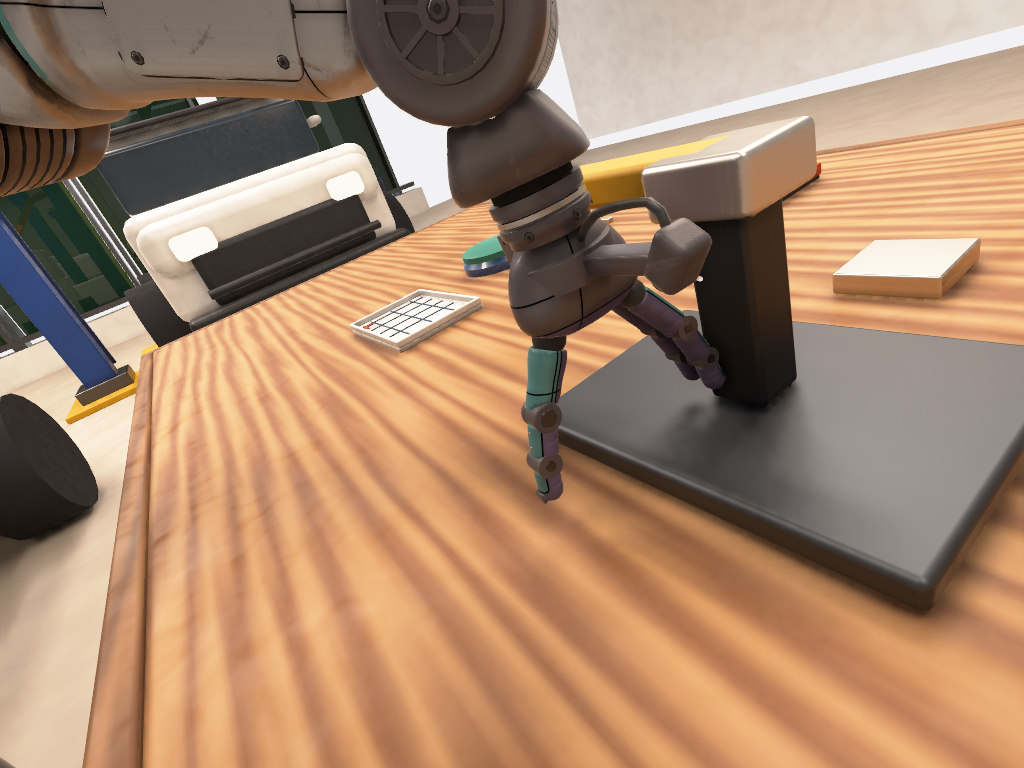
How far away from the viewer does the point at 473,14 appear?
143 mm

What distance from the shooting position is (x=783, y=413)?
0.773 feet

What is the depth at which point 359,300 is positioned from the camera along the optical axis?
83.0cm

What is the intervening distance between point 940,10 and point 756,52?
8.358ft

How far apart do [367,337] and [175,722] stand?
0.444 metres

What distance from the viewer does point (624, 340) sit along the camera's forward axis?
389mm

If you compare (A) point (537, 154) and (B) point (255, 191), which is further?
(B) point (255, 191)

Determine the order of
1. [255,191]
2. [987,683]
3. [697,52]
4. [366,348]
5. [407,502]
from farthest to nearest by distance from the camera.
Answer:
[697,52]
[255,191]
[366,348]
[407,502]
[987,683]

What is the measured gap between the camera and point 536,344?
20.9 cm

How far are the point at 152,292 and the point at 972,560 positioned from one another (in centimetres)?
509.4

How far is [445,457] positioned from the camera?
0.328 m

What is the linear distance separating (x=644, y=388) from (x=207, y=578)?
0.279m

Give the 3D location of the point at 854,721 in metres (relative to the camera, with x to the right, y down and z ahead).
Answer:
(0.095, 0.093, 0.140)

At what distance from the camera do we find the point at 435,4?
141 mm

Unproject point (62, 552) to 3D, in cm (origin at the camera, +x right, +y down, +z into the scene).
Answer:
(-207.0, 77.6, 233.8)

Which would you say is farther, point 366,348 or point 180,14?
point 366,348

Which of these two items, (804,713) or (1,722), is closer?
(804,713)

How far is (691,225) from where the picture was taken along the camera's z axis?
15.1 cm

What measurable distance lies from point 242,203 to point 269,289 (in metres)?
0.662

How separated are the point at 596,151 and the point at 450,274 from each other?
390.43 inches

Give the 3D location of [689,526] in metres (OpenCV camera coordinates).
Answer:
(0.076, 0.061, 0.216)

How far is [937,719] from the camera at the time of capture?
13.5cm

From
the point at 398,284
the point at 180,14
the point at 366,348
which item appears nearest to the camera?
the point at 180,14
